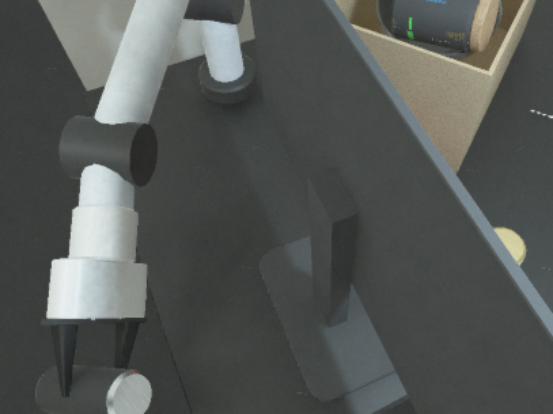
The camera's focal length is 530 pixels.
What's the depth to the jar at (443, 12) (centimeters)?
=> 65.7 cm
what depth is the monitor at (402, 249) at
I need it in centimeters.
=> 37.5 cm
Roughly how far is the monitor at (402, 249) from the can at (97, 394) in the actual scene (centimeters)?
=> 34.8 cm
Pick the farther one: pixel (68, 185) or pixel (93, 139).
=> pixel (68, 185)
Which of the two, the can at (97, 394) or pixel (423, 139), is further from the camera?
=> the can at (97, 394)
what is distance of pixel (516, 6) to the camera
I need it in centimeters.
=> 90.9 cm
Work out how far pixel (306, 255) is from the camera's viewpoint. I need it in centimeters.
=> 73.3 cm
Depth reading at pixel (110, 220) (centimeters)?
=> 59.2 cm
